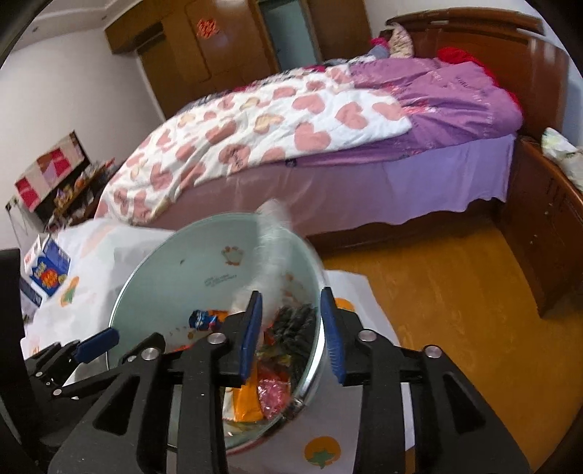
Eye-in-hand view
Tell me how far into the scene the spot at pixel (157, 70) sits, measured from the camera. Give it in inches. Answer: Around 101 inches.
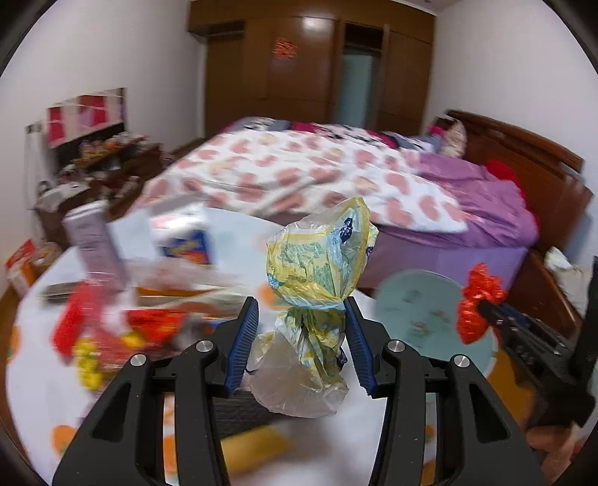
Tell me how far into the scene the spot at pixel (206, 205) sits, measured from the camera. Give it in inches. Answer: Around 32 inches.
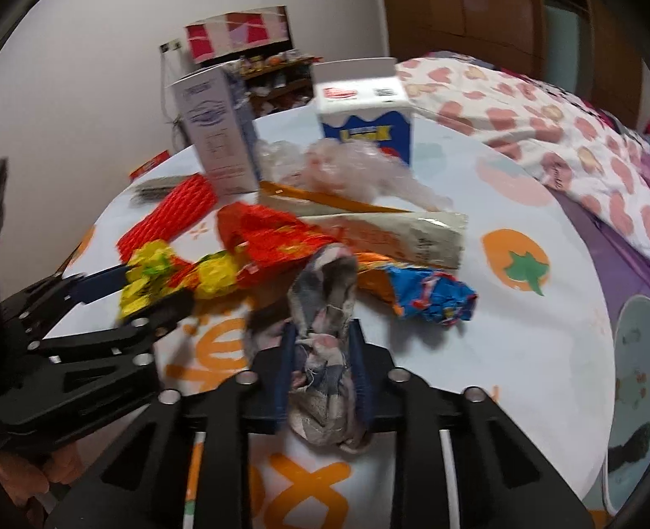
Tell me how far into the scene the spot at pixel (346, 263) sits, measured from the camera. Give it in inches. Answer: Around 5 inches.
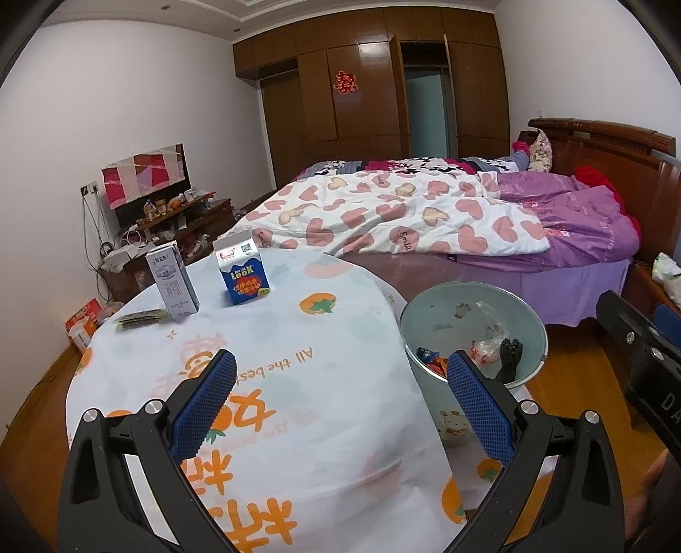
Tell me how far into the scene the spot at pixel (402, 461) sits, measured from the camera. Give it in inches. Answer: Around 8 inches.
